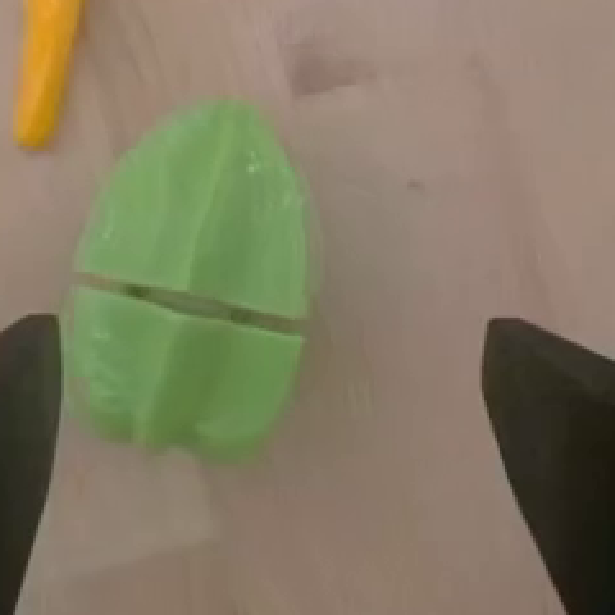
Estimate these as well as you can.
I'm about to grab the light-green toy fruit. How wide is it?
0.049 meters.
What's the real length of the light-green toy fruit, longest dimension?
0.073 meters.
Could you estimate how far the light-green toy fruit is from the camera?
0.164 meters.
